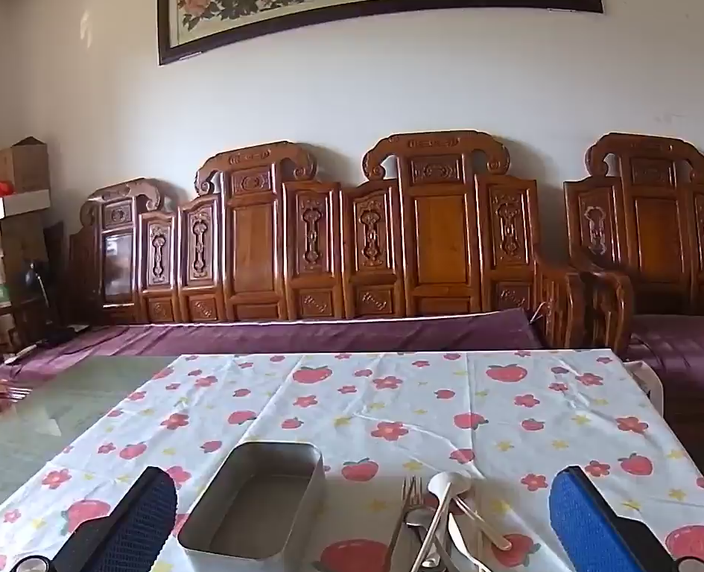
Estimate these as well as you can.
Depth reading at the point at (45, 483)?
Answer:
Somewhere near 1.9 feet.
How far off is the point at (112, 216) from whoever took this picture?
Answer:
It's about 6.3 feet away.
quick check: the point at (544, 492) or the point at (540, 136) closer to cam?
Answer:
The point at (544, 492) is closest.
